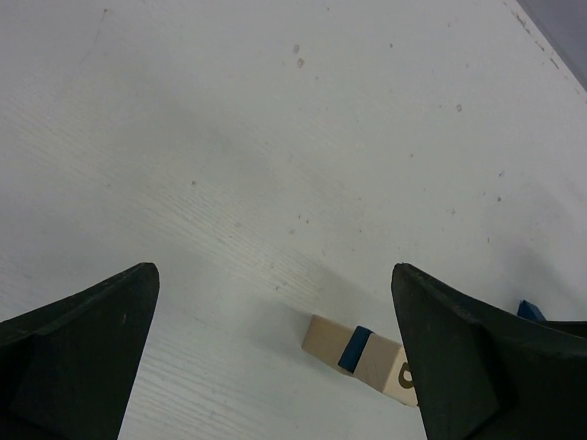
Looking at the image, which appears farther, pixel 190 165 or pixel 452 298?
pixel 190 165

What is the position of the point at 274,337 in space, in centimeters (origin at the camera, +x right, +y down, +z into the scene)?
(-1.5, 9.4, 30.9)

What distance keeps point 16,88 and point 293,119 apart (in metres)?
0.19

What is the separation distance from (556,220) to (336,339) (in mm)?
356

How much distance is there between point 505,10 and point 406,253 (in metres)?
0.31

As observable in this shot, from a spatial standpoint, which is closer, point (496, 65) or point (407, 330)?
point (407, 330)

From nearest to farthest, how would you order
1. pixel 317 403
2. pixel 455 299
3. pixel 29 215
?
pixel 455 299, pixel 29 215, pixel 317 403

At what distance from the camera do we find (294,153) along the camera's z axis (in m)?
0.32

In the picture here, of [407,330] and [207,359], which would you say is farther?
[207,359]

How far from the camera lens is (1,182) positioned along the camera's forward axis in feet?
0.79

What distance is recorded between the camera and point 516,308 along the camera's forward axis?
0.44 m

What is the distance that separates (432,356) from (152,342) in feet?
0.72

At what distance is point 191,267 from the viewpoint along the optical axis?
28.4 centimetres

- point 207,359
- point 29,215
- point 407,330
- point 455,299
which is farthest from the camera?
point 207,359

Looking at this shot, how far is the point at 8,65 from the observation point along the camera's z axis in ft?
0.80

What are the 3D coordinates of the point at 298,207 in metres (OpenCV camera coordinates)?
(0.004, -0.010, 0.321)

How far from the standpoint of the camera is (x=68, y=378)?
0.295 feet

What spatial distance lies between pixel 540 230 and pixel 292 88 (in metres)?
0.35

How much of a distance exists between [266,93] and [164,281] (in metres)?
0.17

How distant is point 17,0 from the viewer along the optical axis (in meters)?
0.25

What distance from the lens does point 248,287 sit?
0.30 meters

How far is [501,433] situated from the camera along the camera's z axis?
2.92 inches

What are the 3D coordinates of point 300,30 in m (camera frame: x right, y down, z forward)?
(0.006, -0.160, 0.329)
